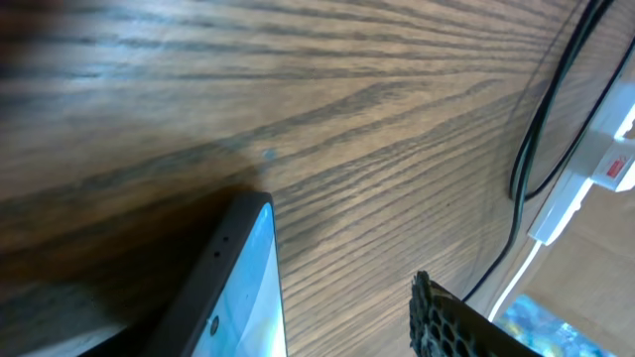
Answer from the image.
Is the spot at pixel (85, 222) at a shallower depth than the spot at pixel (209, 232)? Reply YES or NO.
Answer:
YES
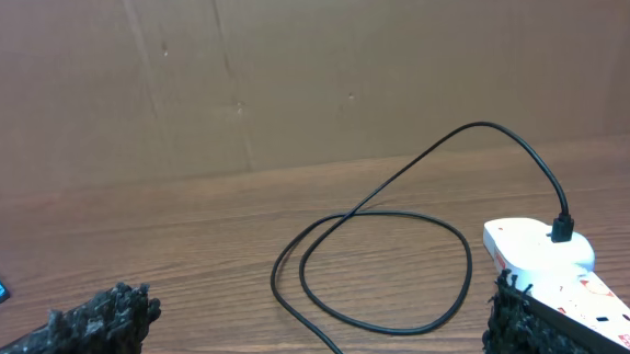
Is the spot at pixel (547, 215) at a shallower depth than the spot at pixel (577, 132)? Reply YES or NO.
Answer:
YES
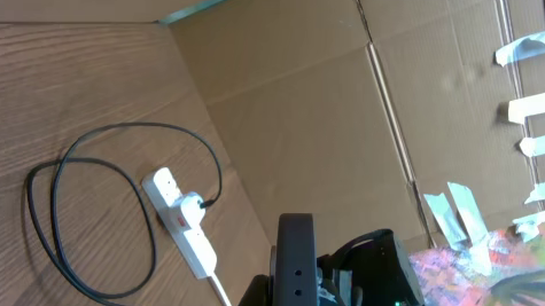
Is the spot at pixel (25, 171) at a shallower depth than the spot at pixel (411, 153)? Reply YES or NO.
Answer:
YES
